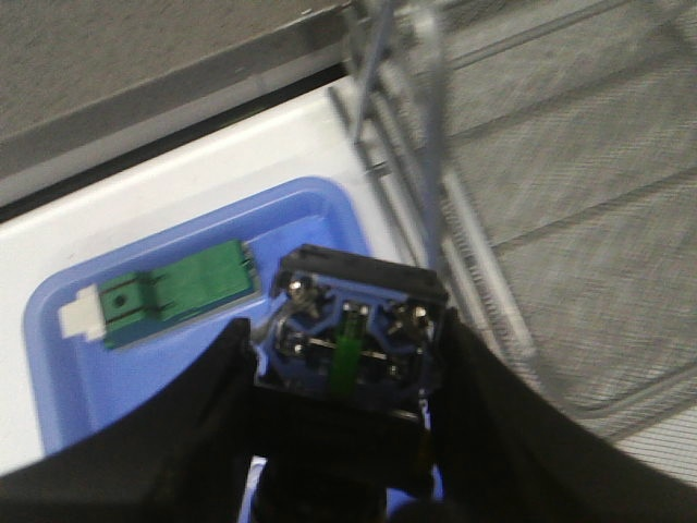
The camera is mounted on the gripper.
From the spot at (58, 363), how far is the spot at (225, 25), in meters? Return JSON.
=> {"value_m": 0.277}
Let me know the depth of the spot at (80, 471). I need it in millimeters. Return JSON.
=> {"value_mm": 63}
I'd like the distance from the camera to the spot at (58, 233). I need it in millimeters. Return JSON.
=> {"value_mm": 446}
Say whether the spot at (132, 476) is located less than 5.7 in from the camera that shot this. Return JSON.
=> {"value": true}
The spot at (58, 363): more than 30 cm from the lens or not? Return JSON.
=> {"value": true}
